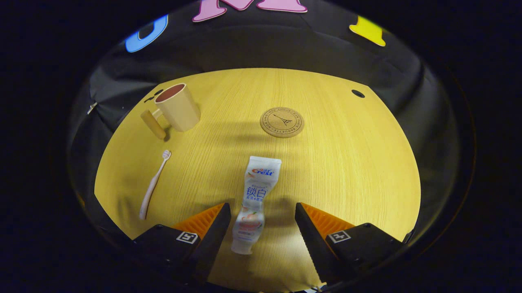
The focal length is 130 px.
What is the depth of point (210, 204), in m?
0.178
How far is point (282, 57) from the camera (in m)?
0.371
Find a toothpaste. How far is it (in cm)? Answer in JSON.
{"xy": [262, 178], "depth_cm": 18.3}
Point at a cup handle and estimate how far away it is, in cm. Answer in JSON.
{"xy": [160, 131], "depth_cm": 21.1}
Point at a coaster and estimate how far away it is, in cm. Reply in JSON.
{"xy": [282, 120], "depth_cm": 26.5}
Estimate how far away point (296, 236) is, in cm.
14.5
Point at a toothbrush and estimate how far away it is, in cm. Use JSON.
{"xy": [167, 153], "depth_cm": 22.5}
